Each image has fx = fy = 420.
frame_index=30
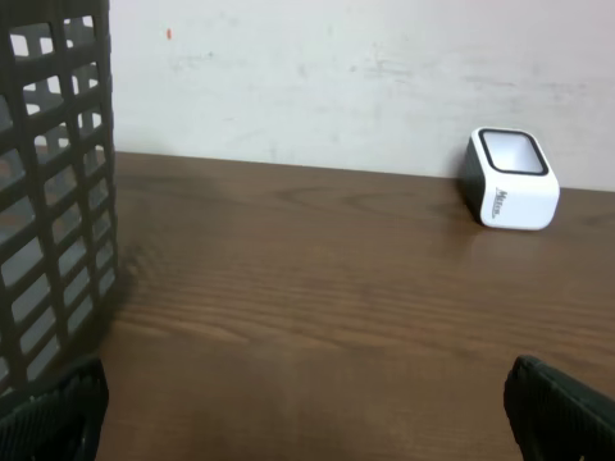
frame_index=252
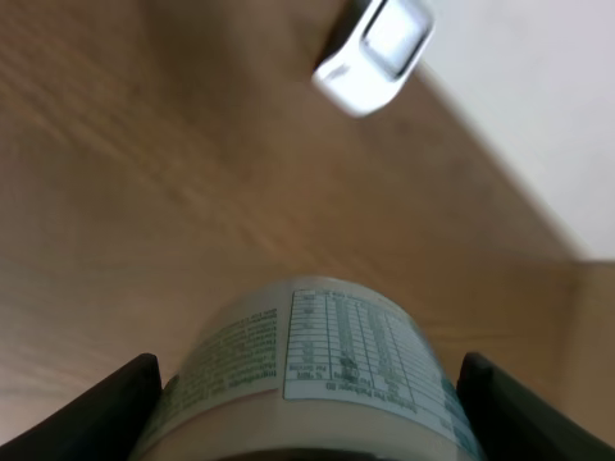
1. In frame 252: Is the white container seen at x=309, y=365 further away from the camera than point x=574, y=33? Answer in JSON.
{"result": false}
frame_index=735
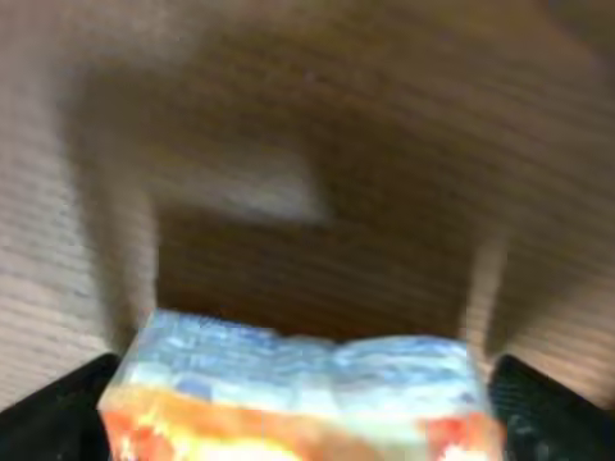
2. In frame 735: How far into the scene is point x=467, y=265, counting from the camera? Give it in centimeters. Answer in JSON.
{"result_cm": 9.1}
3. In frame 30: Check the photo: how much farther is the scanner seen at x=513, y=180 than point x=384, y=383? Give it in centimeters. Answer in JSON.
{"result_cm": 17.9}
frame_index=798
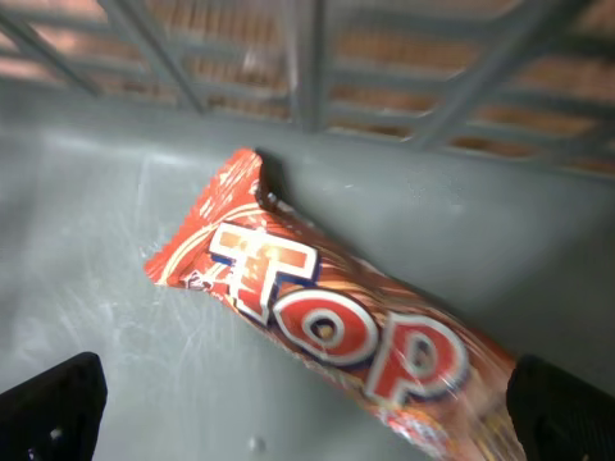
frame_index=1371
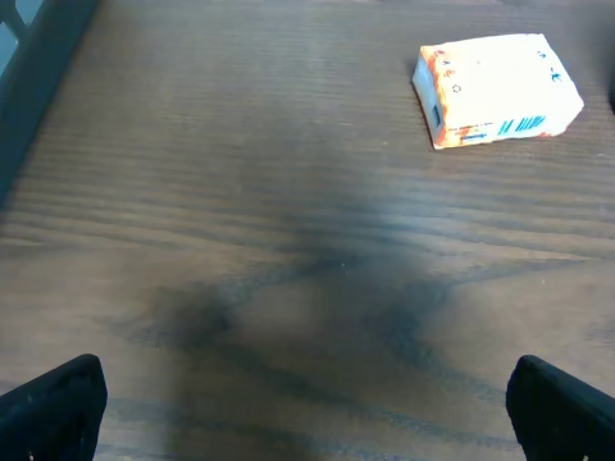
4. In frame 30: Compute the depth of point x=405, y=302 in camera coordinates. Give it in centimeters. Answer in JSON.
{"result_cm": 37.1}
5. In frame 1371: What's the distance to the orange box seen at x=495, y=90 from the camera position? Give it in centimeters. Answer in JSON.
{"result_cm": 20.9}
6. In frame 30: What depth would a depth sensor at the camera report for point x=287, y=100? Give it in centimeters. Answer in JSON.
{"result_cm": 57.2}
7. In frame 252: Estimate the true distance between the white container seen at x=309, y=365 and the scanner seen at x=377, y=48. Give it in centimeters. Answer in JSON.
{"result_cm": 45.2}
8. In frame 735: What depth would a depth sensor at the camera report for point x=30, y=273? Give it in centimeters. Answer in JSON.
{"result_cm": 8.9}
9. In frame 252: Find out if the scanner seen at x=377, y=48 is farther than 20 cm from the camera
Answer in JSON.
{"result": true}
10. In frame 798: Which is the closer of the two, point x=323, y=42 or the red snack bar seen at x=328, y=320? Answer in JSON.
{"result": "point x=323, y=42"}
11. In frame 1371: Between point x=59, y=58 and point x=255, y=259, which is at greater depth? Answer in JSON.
{"result": "point x=59, y=58"}
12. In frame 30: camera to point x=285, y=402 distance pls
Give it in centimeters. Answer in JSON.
{"result_cm": 27.5}
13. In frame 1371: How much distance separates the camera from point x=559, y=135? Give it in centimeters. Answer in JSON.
{"result_cm": 23.1}
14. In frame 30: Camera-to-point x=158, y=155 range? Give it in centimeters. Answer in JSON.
{"result_cm": 61.4}
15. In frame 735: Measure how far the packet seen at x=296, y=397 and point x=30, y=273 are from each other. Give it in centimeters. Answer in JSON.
{"result_cm": 6.3}
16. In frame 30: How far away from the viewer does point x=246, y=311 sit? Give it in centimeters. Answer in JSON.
{"result_cm": 34.7}
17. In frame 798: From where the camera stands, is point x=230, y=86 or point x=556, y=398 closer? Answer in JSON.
{"result": "point x=556, y=398"}
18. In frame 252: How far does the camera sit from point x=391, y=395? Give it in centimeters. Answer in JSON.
{"result_cm": 6.8}
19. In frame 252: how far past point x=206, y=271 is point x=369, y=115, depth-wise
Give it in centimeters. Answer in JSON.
{"result_cm": 13.9}
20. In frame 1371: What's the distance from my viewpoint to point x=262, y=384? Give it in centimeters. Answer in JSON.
{"result_cm": 17.9}
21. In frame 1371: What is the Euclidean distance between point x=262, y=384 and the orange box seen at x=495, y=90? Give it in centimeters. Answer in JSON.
{"result_cm": 18.1}
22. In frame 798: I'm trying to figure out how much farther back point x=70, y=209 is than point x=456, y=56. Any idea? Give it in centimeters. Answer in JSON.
{"result_cm": 7.8}
